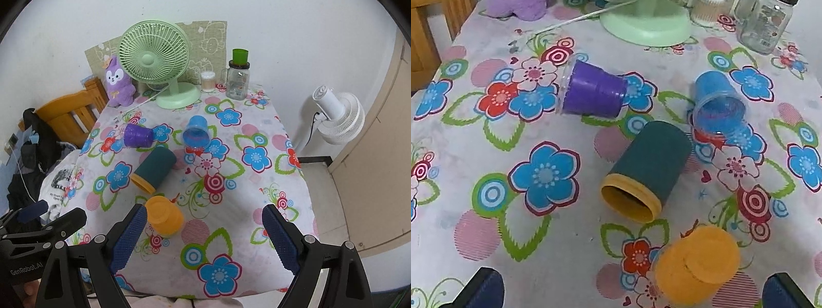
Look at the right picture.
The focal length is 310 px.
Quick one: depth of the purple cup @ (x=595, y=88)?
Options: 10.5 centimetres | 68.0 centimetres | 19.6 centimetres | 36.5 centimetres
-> 36.5 centimetres
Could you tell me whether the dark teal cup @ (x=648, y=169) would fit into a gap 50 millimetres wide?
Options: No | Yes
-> No
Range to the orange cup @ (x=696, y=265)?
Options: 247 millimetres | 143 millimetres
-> 247 millimetres
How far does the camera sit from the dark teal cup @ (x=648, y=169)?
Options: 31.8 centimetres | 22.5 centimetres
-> 31.8 centimetres
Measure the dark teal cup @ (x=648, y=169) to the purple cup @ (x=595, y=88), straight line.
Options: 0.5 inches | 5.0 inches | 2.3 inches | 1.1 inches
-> 5.0 inches
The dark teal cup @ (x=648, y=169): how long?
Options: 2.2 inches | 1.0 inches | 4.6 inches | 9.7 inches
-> 4.6 inches
